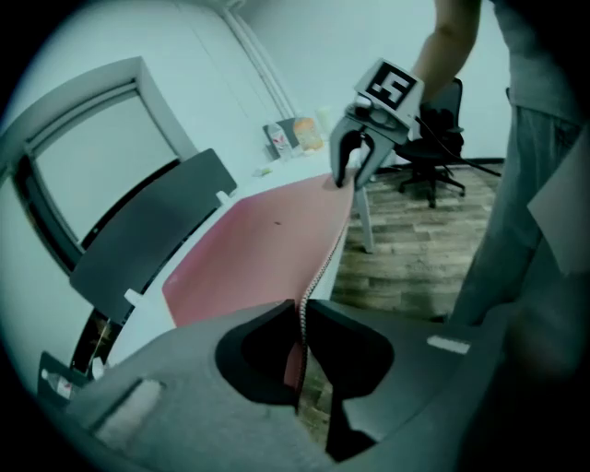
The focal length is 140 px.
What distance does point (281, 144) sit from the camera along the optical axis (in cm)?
57.2

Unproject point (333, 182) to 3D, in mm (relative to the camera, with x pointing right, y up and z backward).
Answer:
(71, 97, -254)

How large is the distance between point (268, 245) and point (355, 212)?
130.7 centimetres

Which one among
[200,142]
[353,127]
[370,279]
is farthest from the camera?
[370,279]

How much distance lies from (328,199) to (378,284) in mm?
794

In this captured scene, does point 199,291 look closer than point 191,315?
No

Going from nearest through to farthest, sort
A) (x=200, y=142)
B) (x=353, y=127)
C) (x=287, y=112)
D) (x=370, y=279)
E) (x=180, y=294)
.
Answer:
(x=353, y=127)
(x=180, y=294)
(x=200, y=142)
(x=370, y=279)
(x=287, y=112)

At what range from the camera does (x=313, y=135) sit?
540 millimetres

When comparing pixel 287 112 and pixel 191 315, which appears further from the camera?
pixel 287 112

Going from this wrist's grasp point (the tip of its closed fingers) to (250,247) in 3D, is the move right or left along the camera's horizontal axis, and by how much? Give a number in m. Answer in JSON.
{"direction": "left", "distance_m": 0.082}

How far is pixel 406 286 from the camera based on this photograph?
2.175 feet

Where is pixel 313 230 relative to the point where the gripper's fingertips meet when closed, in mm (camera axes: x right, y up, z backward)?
(16, 57, -74)

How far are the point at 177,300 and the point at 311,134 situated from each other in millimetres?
714

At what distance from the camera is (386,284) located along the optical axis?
0.729 meters

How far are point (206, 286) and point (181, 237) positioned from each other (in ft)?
1.316

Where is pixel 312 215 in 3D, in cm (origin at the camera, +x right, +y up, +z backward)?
(2.6, 2.8, -21.3)

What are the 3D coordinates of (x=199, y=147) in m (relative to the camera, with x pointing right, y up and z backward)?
(-0.475, 0.421, -0.539)

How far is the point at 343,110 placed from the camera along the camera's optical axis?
1.129 meters

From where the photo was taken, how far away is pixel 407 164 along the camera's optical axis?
4.703 feet

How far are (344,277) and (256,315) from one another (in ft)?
3.045

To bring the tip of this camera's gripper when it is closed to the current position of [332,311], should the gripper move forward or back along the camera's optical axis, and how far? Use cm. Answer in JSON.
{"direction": "back", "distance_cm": 2.3}

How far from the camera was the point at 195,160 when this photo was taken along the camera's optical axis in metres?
0.473

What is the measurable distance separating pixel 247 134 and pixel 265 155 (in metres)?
0.203

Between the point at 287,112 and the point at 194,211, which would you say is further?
the point at 287,112

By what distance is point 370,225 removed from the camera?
0.793 meters

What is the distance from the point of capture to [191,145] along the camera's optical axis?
523 mm

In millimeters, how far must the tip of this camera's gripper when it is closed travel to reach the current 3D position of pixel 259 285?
67
